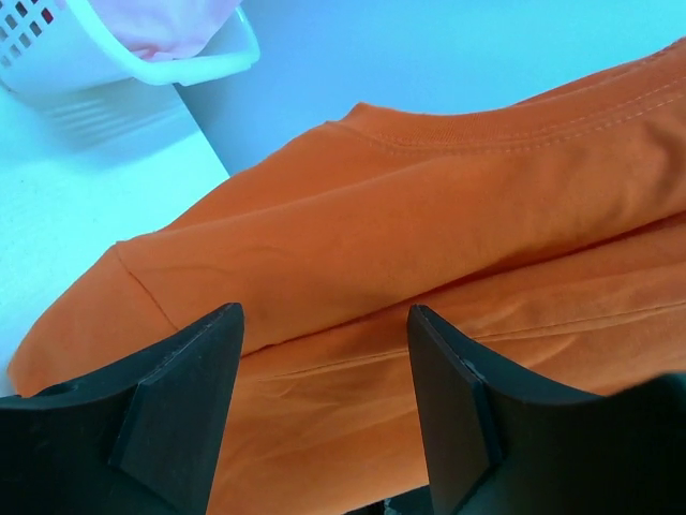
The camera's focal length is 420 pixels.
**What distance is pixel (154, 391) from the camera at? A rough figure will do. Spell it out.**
Eight centimetres

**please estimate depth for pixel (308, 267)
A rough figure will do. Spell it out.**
Fourteen centimetres

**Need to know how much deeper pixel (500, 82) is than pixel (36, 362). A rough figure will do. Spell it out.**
Thirty centimetres

